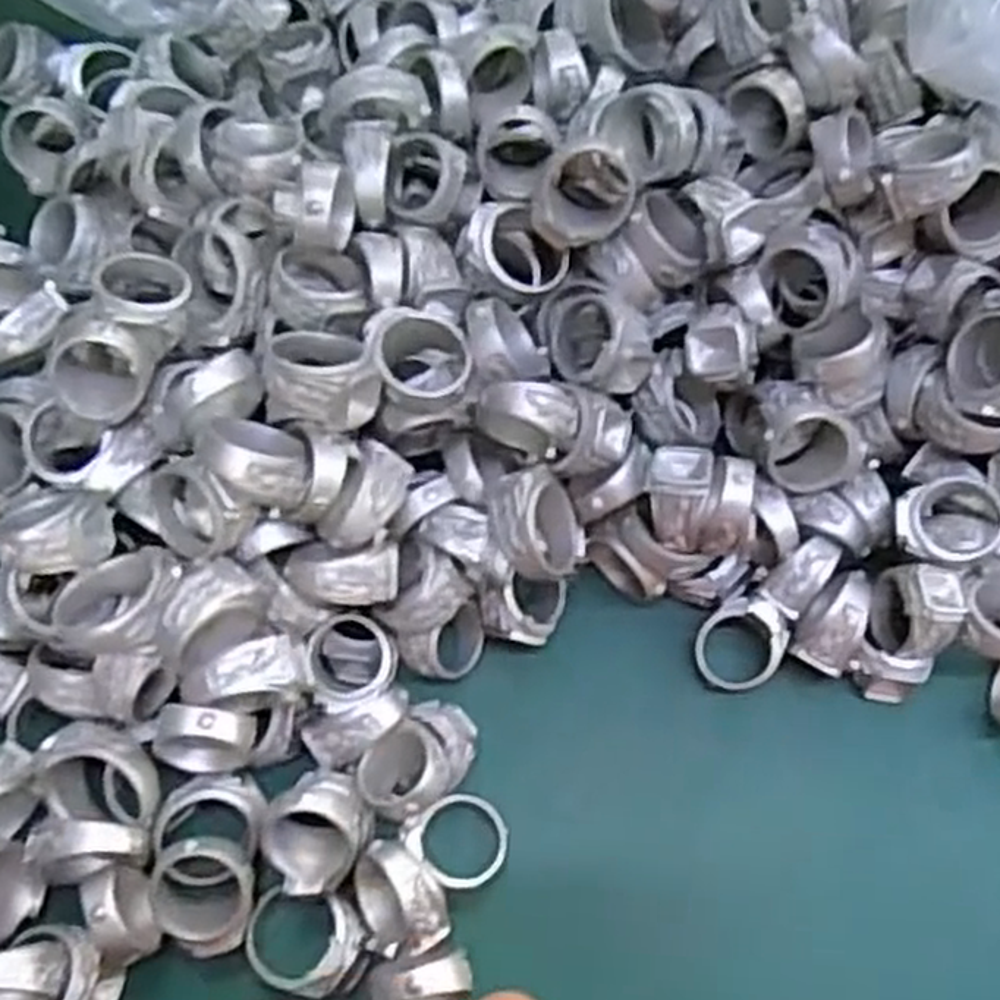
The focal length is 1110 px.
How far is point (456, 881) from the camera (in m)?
0.273
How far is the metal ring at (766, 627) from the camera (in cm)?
29.3
